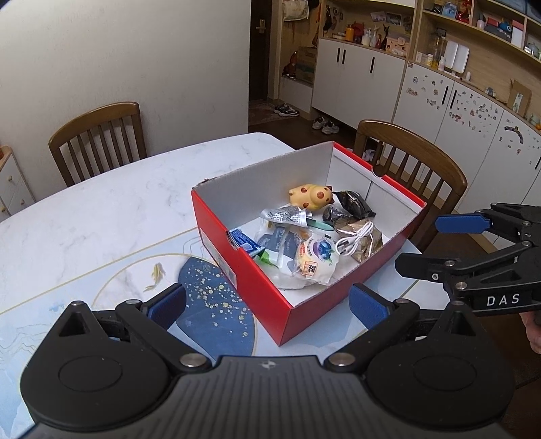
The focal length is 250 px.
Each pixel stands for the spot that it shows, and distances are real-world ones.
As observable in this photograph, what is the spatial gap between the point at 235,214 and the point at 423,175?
1.85 metres

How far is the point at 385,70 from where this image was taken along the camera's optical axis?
5.181ft

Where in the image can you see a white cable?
(355, 238)

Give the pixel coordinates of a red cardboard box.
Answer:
[243,280]

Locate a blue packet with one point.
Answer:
(243, 240)

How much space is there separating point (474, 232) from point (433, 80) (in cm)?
180.9

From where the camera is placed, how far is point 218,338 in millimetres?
288

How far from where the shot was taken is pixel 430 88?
1.34 m

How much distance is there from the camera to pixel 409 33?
143.0 centimetres

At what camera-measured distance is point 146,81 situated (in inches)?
35.92

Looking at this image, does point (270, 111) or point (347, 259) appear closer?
point (347, 259)

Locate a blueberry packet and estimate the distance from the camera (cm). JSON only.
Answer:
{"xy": [316, 258], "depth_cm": 31.2}

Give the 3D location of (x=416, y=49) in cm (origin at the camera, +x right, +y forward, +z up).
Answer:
(111.3, 130.2, 131.9)

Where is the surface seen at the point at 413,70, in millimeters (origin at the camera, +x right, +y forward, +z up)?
(1078, 1381, 1141)

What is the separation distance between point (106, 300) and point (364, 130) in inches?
35.42

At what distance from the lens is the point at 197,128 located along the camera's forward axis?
1228mm

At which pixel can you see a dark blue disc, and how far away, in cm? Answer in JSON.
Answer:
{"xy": [216, 304], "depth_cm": 32.3}

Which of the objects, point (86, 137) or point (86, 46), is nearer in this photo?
point (86, 46)

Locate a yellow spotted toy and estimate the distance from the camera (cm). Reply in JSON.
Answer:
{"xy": [309, 197], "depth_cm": 41.9}

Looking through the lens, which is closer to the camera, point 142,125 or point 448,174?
point 448,174

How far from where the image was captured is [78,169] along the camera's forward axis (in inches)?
34.87

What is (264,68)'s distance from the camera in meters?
2.71

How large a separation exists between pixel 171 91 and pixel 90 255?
3.165ft
